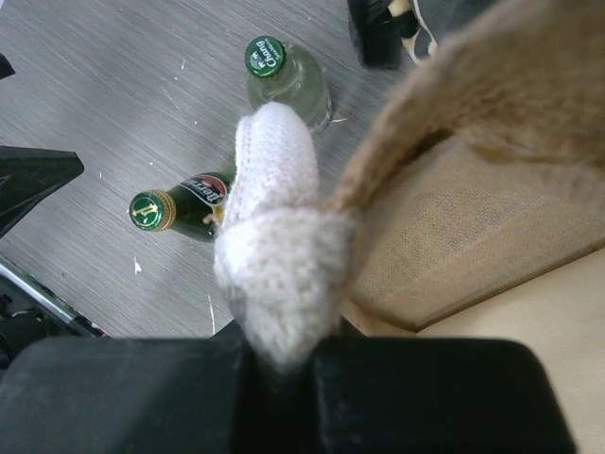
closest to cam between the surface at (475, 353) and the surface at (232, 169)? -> surface at (475, 353)
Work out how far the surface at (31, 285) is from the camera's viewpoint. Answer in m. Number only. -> 0.480
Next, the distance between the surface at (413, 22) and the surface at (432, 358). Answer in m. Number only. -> 0.394
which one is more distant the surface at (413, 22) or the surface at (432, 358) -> surface at (413, 22)
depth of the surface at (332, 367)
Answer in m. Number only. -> 0.033
